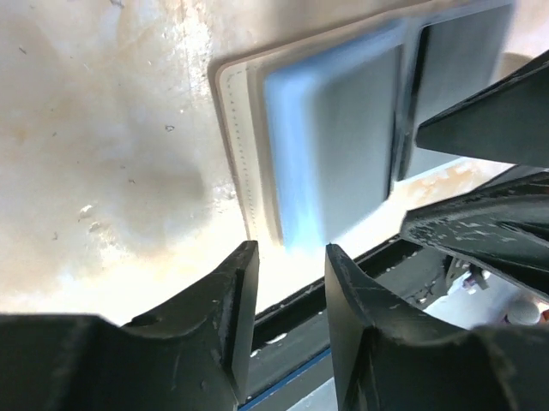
Q: What's the depth of the surface at [343, 91] in this frame, in centimeters?
A: 14.5
Q: What's the depth of the surface at [69, 297] in this frame, in centimeters?
A: 14.3
Q: What's the depth of the surface at [527, 105] in this frame, in centimeters?
A: 14.2
Q: What's the depth of the surface at [536, 71] in this frame, in centimeters?
A: 13.2
